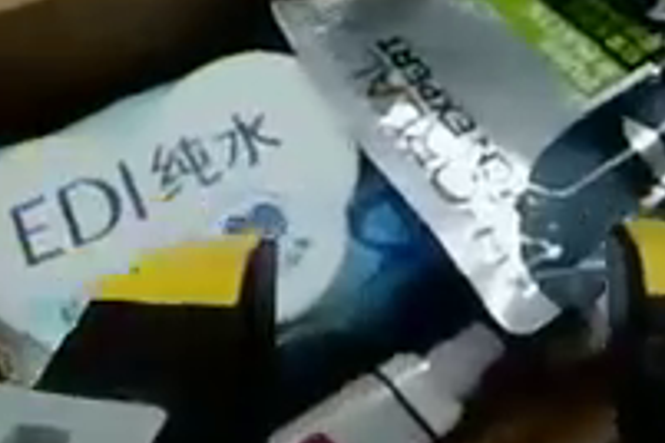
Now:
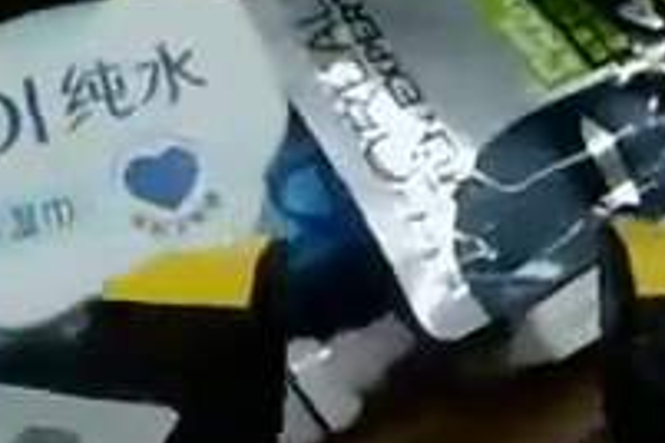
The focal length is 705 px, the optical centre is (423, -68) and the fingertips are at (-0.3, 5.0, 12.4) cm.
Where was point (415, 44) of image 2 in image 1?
[462, 77]
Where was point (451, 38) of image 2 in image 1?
[494, 65]
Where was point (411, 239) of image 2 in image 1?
[481, 252]
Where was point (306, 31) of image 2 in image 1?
[363, 81]
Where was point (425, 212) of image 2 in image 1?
[491, 226]
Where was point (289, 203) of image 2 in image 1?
[370, 236]
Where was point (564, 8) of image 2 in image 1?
[596, 20]
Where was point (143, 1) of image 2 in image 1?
[212, 78]
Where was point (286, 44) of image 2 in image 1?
[346, 96]
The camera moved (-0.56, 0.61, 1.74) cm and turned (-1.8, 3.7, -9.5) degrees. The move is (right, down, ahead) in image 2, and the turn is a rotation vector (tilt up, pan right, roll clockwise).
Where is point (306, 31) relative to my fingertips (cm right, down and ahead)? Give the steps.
In image 1: (363, 81)
Lens distortion: too large to triangulate
Depth ≈ 16.8 cm
Right of the camera = (x - centre x) × depth / focal length = (306 - 423) × 16.8 / 705 = -2.8 cm
Down from the camera = (y - centre y) × depth / focal length = (31 - (-68)) × 16.8 / 705 = 2.4 cm
From the fingertips = (right, down, depth) - fingertips = (-2.8, 2.4, 16.8) - (-0.3, 5.0, 12.4) = (-2.5, -2.6, 4.4) cm
If I closed now, would that point be between the fingertips? no
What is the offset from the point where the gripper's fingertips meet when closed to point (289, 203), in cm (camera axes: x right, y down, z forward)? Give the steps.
In image 1: (370, 236)
Lens distortion: too large to triangulate
Depth ≈ 14.8 cm
Right of the camera ≈ -3.0 cm
Down from the camera ≈ 6.1 cm
From the fingertips = (right, down, depth) - fingertips = (-3.0, 6.1, 14.8) - (-0.3, 5.0, 12.4) = (-2.7, 1.1, 2.4) cm
If I closed now, would that point be between the fingertips? no
